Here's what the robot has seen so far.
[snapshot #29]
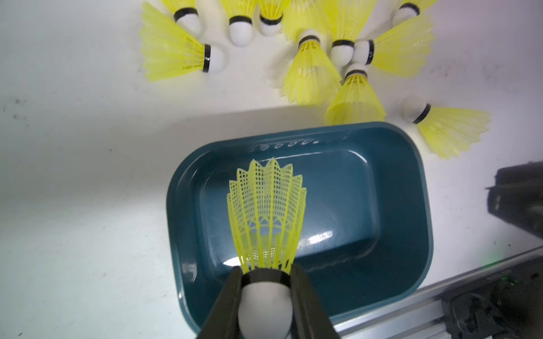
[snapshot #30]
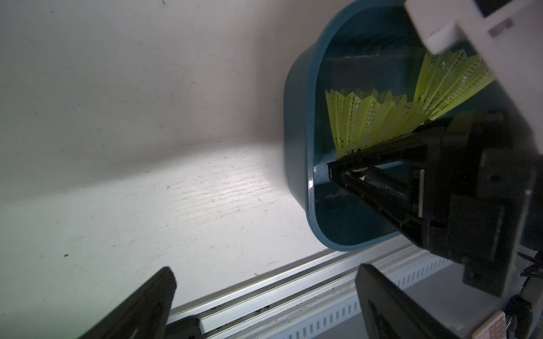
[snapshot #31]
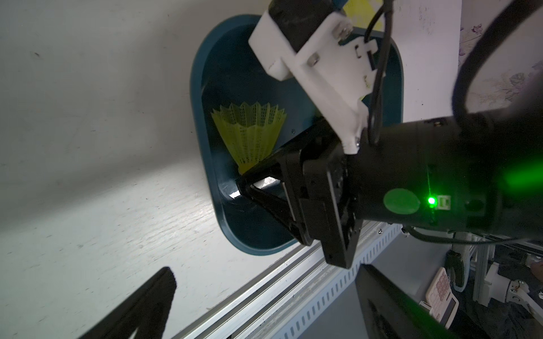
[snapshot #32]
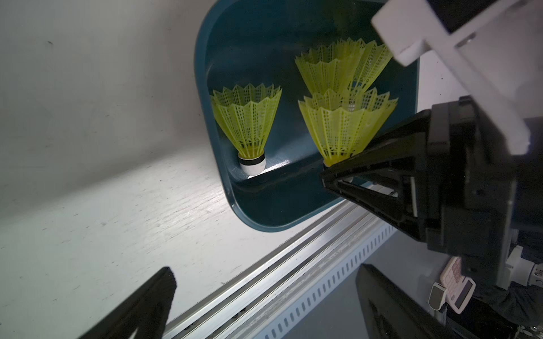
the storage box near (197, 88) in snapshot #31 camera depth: 10.8 centimeters.
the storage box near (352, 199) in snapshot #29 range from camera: 24.4 centimeters.
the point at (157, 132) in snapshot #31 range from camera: 15.8 centimeters.
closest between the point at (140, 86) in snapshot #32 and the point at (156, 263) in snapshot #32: The point at (140, 86) in snapshot #32.
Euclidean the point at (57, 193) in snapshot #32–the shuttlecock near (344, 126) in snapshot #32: 21.5 centimeters.
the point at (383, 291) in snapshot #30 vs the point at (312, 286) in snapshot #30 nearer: The point at (383, 291) in snapshot #30.
